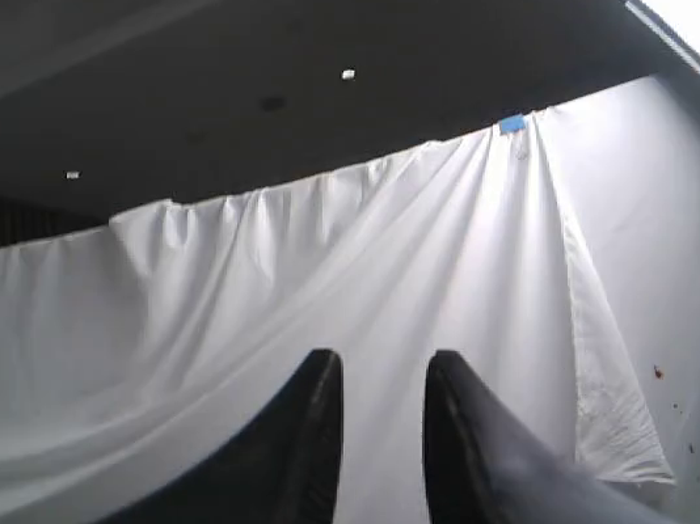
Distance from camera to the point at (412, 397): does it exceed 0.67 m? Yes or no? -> Yes.
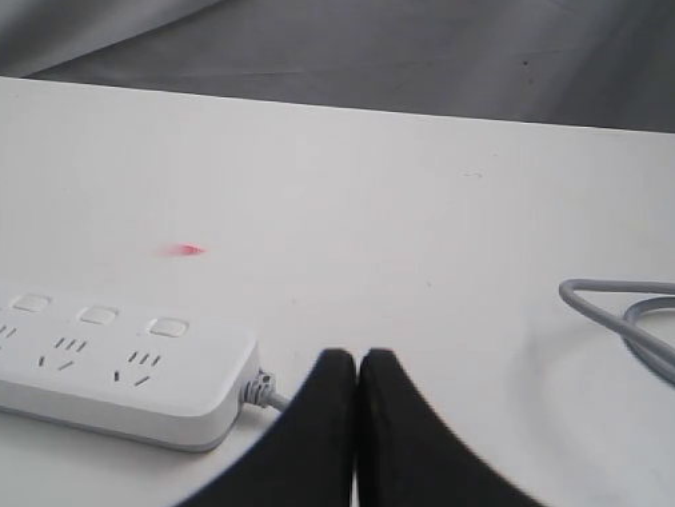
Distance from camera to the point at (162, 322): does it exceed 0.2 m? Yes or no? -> Yes.
